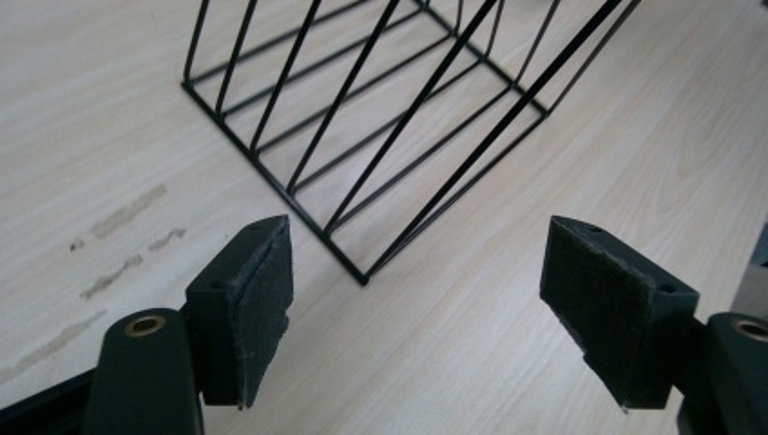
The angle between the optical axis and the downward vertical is 27 deg.
